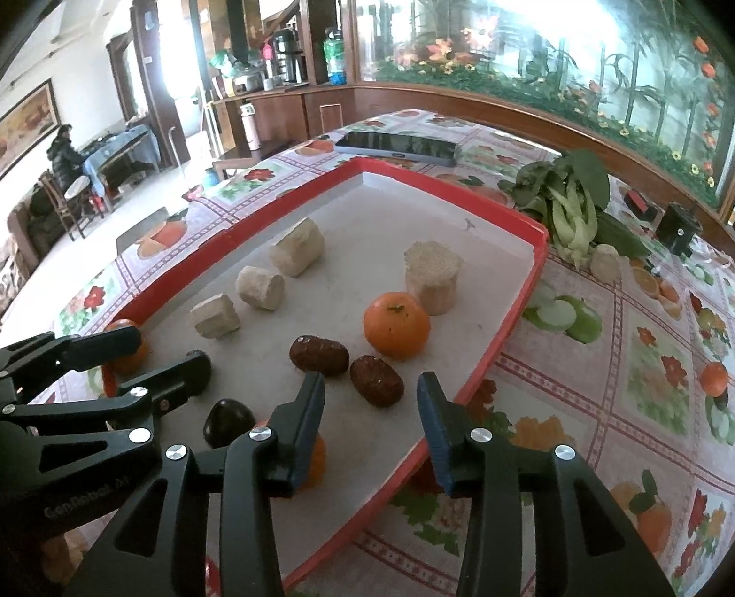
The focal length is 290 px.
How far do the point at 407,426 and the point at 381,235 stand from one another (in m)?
0.152

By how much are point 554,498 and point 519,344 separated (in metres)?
0.125

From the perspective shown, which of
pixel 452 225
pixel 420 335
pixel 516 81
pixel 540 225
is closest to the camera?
pixel 420 335

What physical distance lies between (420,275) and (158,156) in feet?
13.379

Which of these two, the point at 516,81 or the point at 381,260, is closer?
the point at 381,260

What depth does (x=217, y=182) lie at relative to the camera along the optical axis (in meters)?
1.438

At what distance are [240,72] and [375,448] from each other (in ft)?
6.173

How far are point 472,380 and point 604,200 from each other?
31.0cm

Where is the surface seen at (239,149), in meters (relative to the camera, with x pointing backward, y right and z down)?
(-1.318, -0.698, -0.817)

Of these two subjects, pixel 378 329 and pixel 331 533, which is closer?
pixel 331 533

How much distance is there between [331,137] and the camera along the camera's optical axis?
0.399 metres

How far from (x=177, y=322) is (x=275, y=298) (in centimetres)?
8.3

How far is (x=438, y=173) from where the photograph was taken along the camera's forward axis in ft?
1.044

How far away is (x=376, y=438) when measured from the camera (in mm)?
130

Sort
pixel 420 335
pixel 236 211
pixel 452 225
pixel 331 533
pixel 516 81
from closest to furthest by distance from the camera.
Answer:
pixel 331 533, pixel 420 335, pixel 452 225, pixel 236 211, pixel 516 81

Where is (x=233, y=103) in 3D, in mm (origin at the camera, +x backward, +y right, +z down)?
(-1415, -871, -1278)

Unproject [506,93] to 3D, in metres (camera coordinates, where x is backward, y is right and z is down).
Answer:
(-0.827, 0.542, -0.812)

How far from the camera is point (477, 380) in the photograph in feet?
0.383

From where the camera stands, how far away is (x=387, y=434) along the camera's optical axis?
13.1cm

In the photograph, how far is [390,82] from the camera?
103.8cm

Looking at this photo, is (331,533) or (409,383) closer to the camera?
(331,533)

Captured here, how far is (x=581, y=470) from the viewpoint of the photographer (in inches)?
2.01

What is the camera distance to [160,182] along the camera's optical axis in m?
2.430
